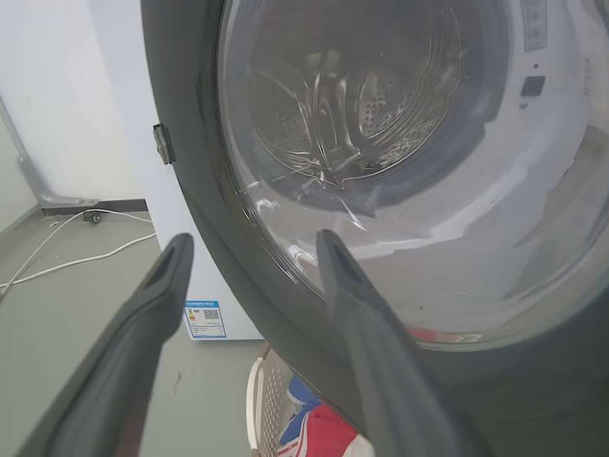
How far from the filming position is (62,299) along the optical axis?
0.752 m

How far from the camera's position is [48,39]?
770 millimetres

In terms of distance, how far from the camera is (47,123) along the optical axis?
2.980 ft

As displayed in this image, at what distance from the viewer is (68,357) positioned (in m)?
0.619

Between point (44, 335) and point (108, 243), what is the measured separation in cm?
36.1

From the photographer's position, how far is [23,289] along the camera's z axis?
2.566ft

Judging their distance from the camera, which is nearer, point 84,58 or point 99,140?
point 84,58

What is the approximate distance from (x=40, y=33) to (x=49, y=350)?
86.2 cm

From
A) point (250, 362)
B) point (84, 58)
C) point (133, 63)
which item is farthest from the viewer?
point (84, 58)

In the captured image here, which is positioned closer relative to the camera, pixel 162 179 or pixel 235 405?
pixel 162 179

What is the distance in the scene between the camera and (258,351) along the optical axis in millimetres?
632

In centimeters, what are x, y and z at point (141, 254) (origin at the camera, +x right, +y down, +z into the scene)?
(-50.0, 8.2, 90.6)

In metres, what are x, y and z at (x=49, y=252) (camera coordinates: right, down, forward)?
(-0.833, 0.080, 0.916)

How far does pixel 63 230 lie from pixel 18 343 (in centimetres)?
50.4

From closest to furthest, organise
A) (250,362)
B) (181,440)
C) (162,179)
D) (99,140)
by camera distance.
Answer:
1. (162,179)
2. (181,440)
3. (250,362)
4. (99,140)

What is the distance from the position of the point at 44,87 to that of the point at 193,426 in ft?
3.424

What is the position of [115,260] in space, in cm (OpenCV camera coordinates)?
(-57.4, 9.9, 88.6)

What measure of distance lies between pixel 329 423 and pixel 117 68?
510 millimetres

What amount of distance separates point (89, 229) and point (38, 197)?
0.233 m

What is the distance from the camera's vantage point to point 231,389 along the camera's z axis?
1.874 feet

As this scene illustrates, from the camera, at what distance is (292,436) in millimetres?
440

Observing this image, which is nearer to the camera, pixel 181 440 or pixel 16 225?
pixel 181 440

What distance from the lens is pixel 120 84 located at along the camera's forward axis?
33.6 centimetres
